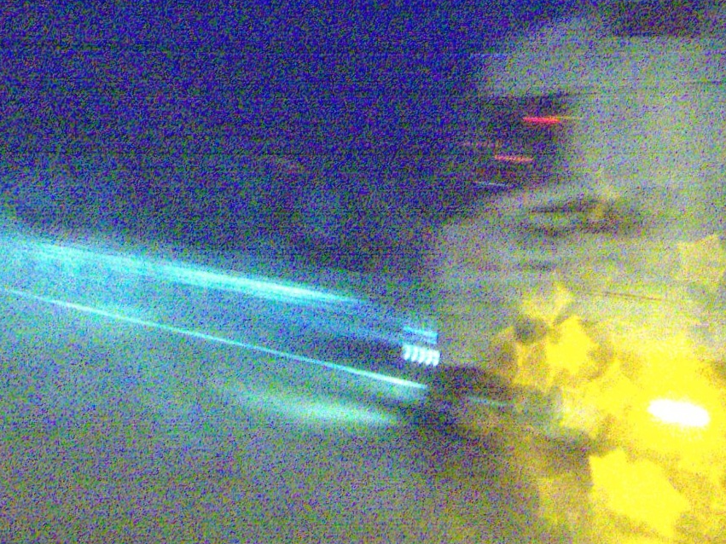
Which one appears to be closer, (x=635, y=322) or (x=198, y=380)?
(x=635, y=322)

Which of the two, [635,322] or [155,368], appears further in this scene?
[155,368]

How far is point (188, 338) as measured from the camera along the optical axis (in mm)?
12326

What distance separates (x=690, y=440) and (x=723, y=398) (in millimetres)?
376

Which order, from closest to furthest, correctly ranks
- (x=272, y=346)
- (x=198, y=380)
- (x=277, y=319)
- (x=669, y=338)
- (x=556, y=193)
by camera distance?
(x=669, y=338) < (x=556, y=193) < (x=198, y=380) < (x=272, y=346) < (x=277, y=319)

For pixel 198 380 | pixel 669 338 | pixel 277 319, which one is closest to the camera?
pixel 669 338

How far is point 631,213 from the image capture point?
20.7ft

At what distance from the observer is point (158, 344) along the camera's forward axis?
10.9 meters

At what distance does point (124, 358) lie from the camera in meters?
9.75

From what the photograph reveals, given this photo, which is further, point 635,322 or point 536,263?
point 536,263

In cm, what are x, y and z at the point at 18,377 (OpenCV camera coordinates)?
(-308, 91, 769)

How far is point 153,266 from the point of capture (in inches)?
696

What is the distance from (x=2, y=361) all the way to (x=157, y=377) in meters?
1.45

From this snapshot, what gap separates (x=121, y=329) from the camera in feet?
38.5

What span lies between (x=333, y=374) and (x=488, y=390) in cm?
408

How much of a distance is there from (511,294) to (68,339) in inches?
237

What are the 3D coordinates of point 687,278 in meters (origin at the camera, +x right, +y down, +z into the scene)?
(2.37, 0.05, 6.05)

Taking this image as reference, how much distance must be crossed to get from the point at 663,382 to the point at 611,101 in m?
2.12

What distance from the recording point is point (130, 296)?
18.2 metres

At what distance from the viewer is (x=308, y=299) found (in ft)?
50.3

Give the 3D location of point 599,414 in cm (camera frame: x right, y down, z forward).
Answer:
(184, 107, 648)

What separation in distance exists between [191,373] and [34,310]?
442 cm

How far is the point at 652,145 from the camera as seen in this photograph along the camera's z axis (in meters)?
6.21
